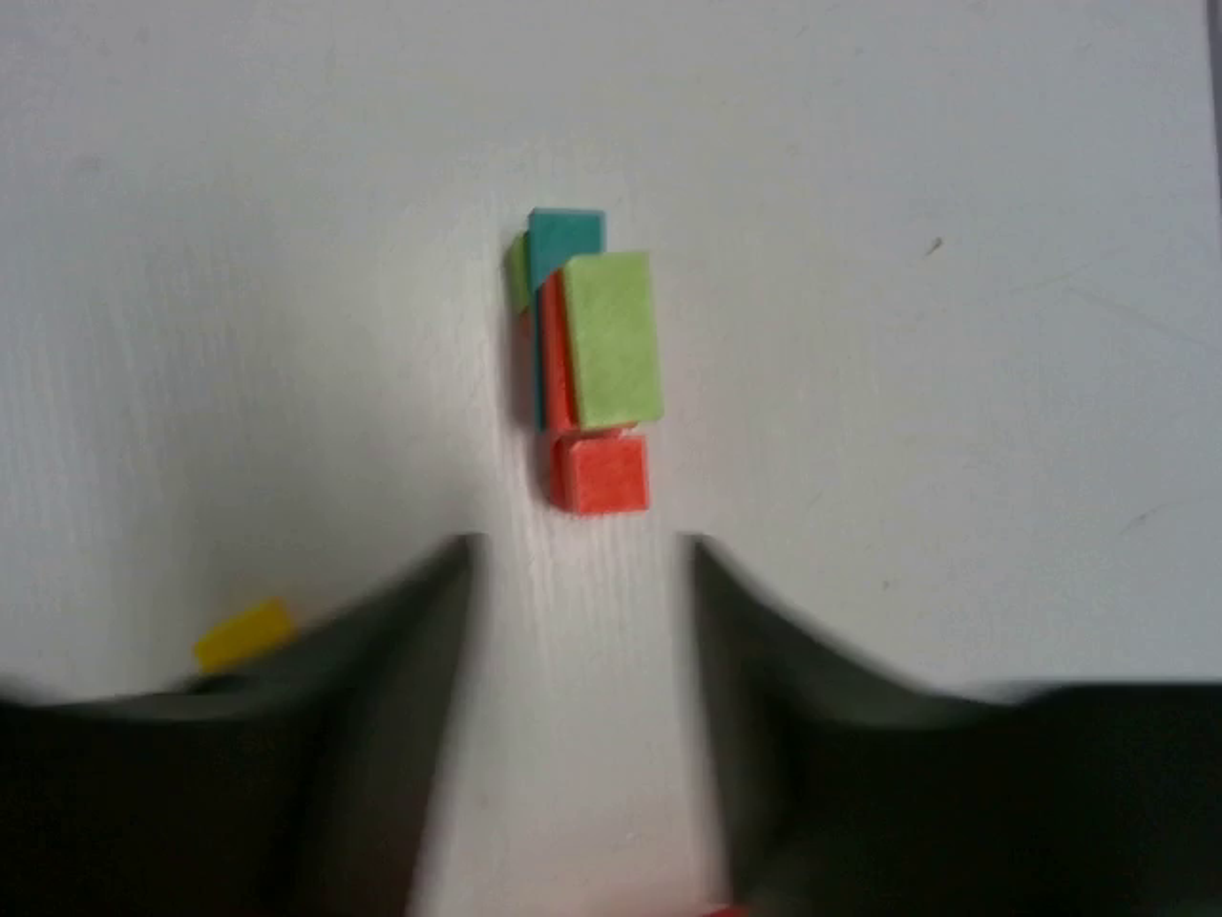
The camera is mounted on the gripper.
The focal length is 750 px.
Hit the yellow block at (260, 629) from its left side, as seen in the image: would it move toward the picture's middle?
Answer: yes
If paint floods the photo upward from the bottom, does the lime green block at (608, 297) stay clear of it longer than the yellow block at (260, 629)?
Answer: yes
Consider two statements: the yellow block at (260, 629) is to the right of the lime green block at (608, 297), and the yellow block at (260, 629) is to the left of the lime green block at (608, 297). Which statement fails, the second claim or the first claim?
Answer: the first claim
